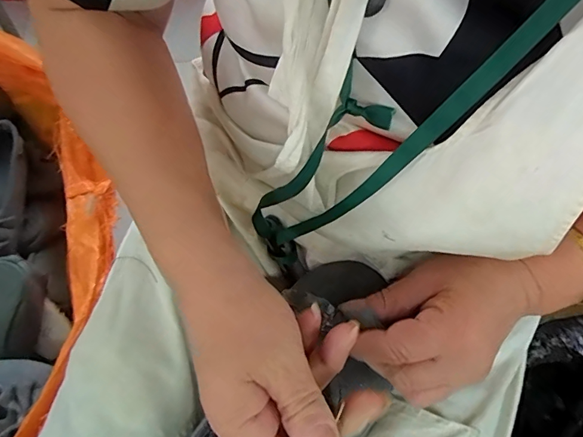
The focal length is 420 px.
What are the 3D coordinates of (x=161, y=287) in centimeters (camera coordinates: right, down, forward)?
(-9.9, 5.2, 31.8)

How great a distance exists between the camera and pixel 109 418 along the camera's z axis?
0.901ft

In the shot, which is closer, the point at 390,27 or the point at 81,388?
the point at 390,27

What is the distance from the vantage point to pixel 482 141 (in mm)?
187

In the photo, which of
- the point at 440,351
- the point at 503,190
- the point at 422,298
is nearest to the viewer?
the point at 503,190

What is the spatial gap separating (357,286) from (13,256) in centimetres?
45.8

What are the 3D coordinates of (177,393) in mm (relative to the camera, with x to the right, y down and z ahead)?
(-78, 120, 286)

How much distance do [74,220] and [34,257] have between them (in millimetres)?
165

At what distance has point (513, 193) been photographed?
19.5cm

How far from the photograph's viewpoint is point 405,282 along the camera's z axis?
287 mm

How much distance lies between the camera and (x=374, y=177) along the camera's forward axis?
22.0cm

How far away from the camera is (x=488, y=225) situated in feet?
0.704

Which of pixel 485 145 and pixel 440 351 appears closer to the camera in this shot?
pixel 485 145

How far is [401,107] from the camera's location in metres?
0.199

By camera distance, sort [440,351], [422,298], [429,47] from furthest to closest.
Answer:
[422,298] > [440,351] > [429,47]

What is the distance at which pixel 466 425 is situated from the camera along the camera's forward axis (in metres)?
0.290

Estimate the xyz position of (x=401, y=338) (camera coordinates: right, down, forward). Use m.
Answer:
(0.065, 0.071, 0.253)

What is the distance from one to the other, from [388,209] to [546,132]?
9.1 cm

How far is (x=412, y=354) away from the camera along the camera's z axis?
0.252 m

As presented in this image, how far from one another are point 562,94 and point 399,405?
0.226 m

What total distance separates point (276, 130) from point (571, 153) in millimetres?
155

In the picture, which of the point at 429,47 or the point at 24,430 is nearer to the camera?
the point at 429,47

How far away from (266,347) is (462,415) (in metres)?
0.176
